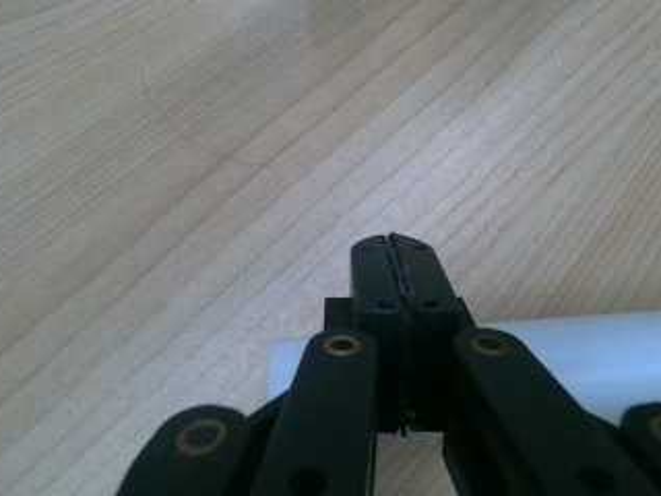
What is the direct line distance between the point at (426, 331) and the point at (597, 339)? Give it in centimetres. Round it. about 6 cm
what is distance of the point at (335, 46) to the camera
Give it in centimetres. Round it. about 15 cm
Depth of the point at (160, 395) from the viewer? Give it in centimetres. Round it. about 12 cm
